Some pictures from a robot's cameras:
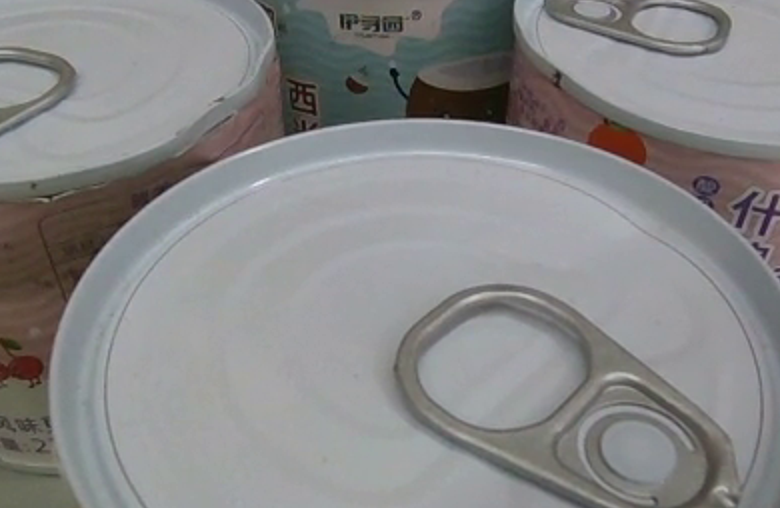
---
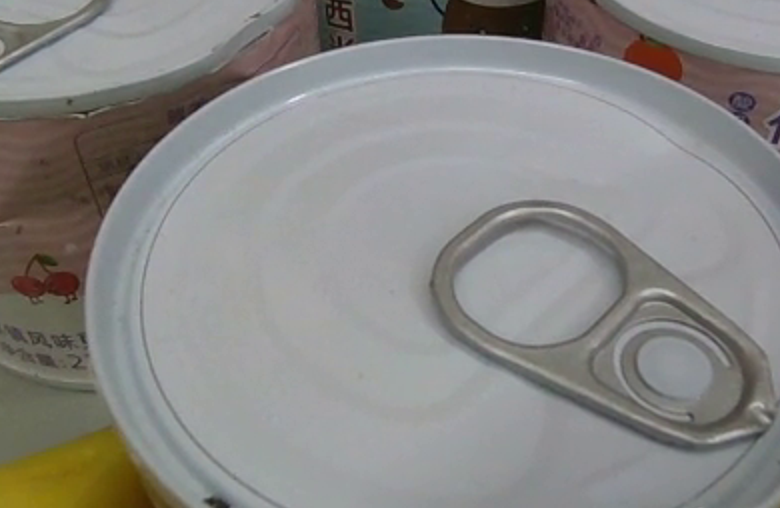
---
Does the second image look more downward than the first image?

yes

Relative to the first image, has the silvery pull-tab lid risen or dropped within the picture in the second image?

risen

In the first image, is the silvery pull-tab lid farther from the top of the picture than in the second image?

yes

